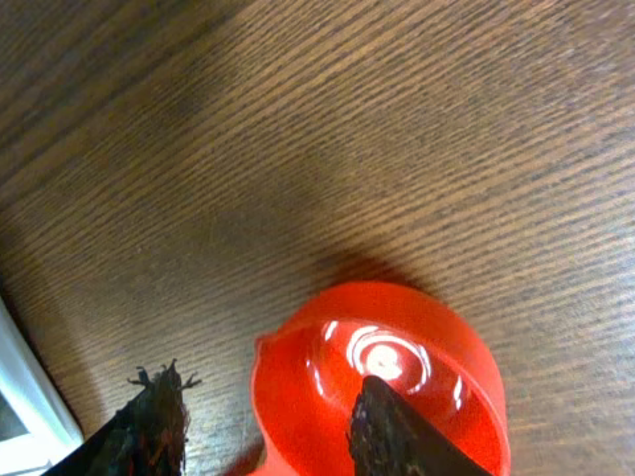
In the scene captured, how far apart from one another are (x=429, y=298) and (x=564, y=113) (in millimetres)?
51

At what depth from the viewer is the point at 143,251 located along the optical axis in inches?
5.52

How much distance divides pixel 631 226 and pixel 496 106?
0.130ft

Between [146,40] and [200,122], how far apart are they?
0.096 feet

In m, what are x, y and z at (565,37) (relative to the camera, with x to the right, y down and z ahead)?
(0.053, -0.043, 0.097)

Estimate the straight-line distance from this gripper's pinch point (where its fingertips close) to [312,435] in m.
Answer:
0.035

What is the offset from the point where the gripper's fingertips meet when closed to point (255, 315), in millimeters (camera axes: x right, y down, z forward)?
(-10, -10, 39)

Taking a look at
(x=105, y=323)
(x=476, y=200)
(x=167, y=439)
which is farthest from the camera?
(x=105, y=323)

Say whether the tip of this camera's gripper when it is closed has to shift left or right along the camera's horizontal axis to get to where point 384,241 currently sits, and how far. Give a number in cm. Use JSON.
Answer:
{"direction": "right", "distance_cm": 2.7}

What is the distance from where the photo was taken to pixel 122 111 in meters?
0.130

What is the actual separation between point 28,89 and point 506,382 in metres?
0.175

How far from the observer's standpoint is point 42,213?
0.489 feet

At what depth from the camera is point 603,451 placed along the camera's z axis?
0.115 metres

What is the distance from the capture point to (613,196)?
0.101 m

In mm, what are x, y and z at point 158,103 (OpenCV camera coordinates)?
(-48, -41, 126)

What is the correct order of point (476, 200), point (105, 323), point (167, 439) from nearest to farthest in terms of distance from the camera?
point (167, 439)
point (476, 200)
point (105, 323)

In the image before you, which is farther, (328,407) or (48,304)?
(48,304)

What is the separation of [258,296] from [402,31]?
3.25 inches

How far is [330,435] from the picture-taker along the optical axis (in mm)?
123

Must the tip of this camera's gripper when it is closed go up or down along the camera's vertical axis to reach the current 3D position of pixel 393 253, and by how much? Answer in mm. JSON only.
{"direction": "up", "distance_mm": 31}

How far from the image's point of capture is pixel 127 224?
0.139 metres

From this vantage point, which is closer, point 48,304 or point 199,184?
point 199,184

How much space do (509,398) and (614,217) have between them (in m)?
0.052

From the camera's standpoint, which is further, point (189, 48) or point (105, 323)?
point (105, 323)

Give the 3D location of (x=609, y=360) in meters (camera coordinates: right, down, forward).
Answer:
(0.069, 0.029, 0.110)

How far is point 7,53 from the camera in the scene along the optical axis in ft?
0.451

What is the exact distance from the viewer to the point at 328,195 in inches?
4.66
